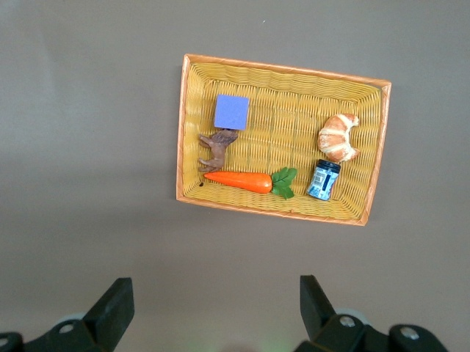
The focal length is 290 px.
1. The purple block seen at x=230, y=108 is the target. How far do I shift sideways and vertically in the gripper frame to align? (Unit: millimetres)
4 mm right, 145 mm up.
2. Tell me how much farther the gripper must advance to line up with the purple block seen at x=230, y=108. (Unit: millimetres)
389 mm.
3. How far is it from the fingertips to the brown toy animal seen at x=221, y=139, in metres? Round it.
0.44 m.
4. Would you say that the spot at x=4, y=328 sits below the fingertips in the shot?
Yes.
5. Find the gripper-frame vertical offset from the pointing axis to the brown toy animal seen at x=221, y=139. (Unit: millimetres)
87 mm up.
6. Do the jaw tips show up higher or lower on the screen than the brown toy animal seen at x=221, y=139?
Lower.
